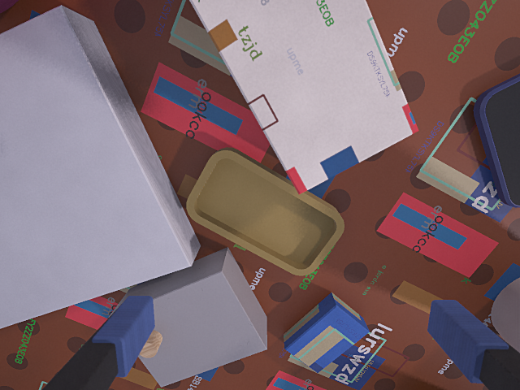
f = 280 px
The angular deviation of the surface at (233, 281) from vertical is 1 degree.
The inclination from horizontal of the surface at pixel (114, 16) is 0 degrees.
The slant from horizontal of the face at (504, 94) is 0 degrees.
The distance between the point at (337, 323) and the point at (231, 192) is 11.5cm.
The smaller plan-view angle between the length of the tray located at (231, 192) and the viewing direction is 62 degrees.
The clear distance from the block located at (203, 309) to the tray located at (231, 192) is 1.1cm.
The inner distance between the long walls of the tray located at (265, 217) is 4.1cm.
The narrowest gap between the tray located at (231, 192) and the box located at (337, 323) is 2.9cm.
